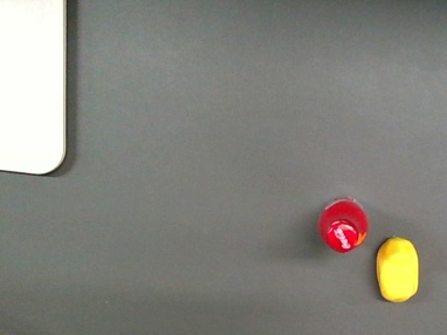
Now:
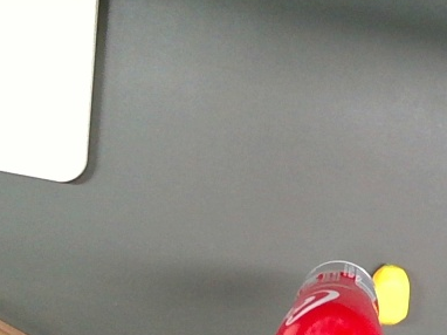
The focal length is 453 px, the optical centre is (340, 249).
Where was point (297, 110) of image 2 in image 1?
[285, 79]
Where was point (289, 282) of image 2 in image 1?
[291, 266]
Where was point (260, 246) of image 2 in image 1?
[256, 228]
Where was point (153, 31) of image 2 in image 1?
[127, 5]
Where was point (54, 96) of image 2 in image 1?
[25, 83]
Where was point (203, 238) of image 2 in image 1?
[194, 224]
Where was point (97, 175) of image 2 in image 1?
[77, 164]
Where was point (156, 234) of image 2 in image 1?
[144, 224]
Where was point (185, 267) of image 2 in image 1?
[177, 257]
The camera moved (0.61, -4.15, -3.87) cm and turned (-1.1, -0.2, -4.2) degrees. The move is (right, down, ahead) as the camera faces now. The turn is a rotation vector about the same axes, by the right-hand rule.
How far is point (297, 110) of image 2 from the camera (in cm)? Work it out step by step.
Match in image 1: (285, 79)
Lens distortion: small
Corrected for the turn = (285, 79) rotated by (1.1, 0.2, 4.2) degrees = (299, 66)
Disparity in y = 66 - 110 = -44 px
Pixels from centre = 66 - 249 = -183 px
Depth = (focal length * move down - pixels from centre * move ahead) / disparity = (453 * (-4.15) - (-183) * (-3.87)) / (-44) = (-1879.95 - 708.21) / (-44) = -2588.16 / (-44) = 58.8 cm
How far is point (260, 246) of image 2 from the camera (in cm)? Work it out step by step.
Match in image 1: (256, 228)
Lens distortion: small
Corrected for the turn = (256, 228) rotated by (1.1, 0.2, 4.2) degrees = (260, 213)
Disparity in y = 213 - 246 = -33 px
Pixels from centre = 213 - 249 = -36 px
Depth = (focal length * move down - pixels from centre * move ahead) / disparity = (453 * (-4.15) - (-36) * (-3.87)) / (-33) = (-1879.95 - 139.32) / (-33) = -2019.27 / (-33) = 61.2 cm
